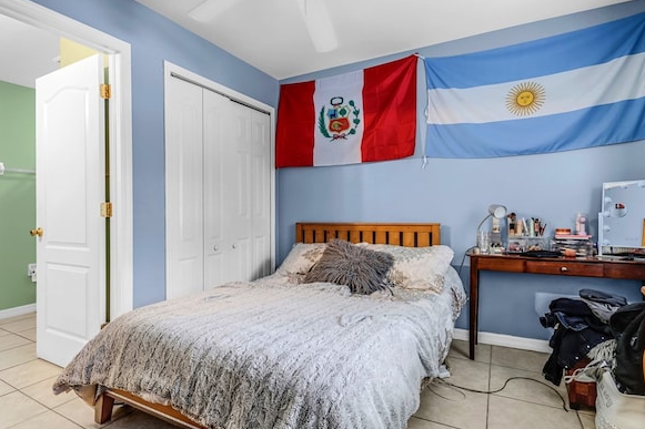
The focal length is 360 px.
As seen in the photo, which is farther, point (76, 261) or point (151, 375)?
point (76, 261)

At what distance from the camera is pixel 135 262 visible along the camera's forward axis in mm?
2387

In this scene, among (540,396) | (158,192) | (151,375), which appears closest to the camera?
(151,375)

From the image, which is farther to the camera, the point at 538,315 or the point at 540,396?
the point at 538,315

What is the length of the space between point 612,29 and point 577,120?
63 cm

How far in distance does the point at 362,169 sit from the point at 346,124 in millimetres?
453

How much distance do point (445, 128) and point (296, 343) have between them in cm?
235

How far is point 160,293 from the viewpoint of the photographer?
101 inches

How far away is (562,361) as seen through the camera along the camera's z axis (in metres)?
2.02

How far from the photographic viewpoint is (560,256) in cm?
247

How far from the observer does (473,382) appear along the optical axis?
2.32m

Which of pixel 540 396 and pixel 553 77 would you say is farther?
pixel 553 77

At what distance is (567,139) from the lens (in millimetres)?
2675

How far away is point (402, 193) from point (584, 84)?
1.52m

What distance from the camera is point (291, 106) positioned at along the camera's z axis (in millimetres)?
3756

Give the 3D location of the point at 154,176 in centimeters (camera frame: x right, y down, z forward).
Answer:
(-120, -27, 253)

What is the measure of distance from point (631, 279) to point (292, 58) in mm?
3166

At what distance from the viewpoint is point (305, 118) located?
12.0ft

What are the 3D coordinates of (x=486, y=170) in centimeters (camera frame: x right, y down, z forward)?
(134, -36, 296)

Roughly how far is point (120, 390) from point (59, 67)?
3365 millimetres

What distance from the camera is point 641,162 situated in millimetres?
2524

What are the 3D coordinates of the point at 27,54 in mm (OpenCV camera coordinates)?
(-2704, -1464, 3217)

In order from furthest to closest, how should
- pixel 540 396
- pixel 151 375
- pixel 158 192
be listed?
pixel 158 192
pixel 540 396
pixel 151 375
